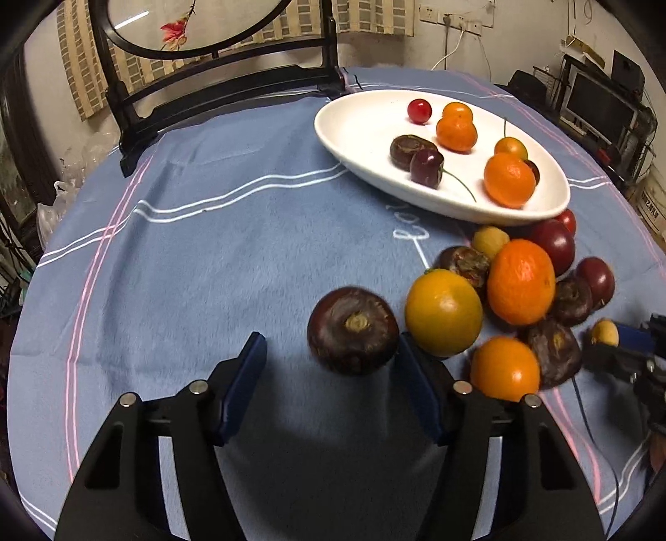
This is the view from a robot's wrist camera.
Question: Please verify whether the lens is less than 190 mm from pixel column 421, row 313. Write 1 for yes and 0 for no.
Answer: 1

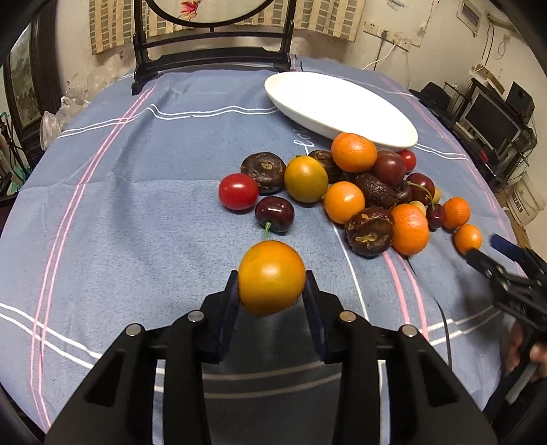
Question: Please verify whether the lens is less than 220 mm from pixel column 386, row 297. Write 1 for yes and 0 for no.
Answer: 1

